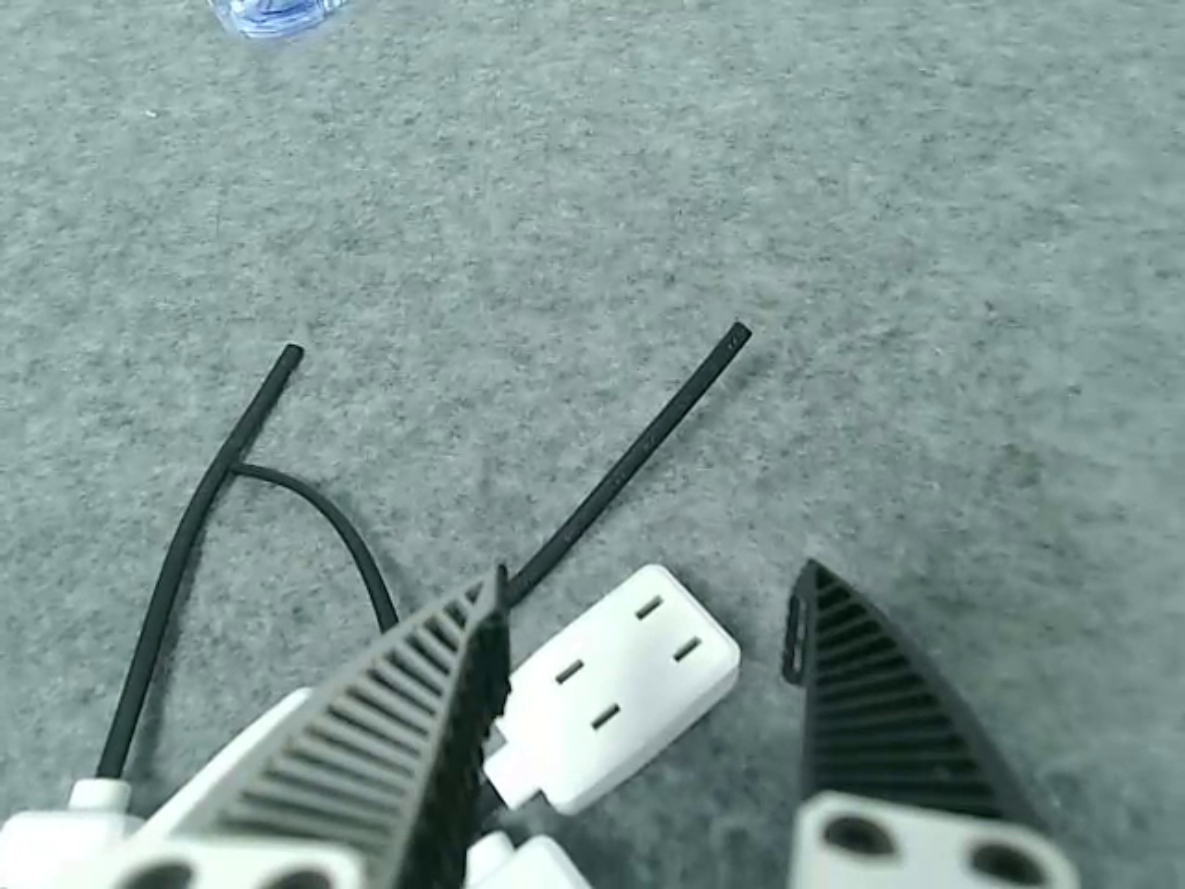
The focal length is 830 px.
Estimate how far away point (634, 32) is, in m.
0.329
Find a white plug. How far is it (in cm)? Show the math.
Position in the image: (615, 686)
Endpoints: (496, 788), (705, 610)
Size in pixels = √((705 - 496)² + (788 - 610)²) = 275 px
True size ≈ 5.7 cm
Distance = focal length × true size / size in pixels = 830 × 5.7 / 275 = 17.2 cm
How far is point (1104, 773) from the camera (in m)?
0.171
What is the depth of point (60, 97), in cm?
35.2
